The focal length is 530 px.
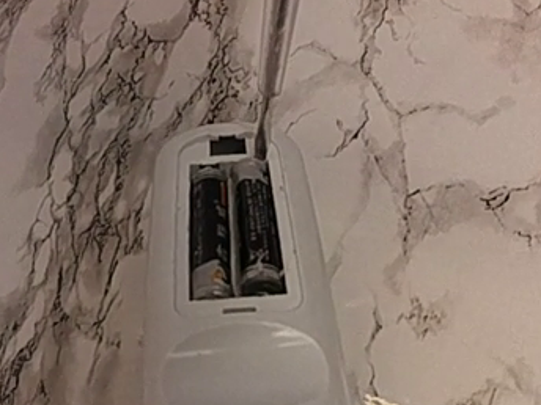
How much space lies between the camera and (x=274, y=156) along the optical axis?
0.470ft

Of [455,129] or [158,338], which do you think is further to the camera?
[455,129]

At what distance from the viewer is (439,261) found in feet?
0.671

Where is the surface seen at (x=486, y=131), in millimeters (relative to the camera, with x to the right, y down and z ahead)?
(97, -34, 225)

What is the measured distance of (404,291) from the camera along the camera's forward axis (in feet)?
0.664

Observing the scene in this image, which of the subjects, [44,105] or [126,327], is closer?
[126,327]

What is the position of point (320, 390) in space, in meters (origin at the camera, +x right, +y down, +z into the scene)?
(0.010, 0.036, 0.097)

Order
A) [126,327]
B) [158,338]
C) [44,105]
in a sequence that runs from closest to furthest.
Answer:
[158,338]
[126,327]
[44,105]

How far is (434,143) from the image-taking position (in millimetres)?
228

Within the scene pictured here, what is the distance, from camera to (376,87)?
0.811ft

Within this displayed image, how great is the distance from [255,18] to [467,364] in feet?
0.682

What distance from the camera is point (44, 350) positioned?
0.732 feet

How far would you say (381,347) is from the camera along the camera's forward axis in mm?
195

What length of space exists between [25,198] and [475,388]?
23.6 centimetres

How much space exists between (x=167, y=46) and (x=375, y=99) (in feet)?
0.401

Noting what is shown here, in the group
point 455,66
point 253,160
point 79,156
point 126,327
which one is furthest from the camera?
point 79,156

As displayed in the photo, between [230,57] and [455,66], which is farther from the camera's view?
[230,57]

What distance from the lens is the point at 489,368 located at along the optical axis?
0.182 m

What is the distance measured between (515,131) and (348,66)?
8.6cm

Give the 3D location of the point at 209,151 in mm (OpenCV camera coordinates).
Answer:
(-17, -14, 146)

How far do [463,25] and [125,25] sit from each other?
0.637 feet

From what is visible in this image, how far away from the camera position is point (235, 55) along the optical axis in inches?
10.80

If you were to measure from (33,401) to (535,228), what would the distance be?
0.232m
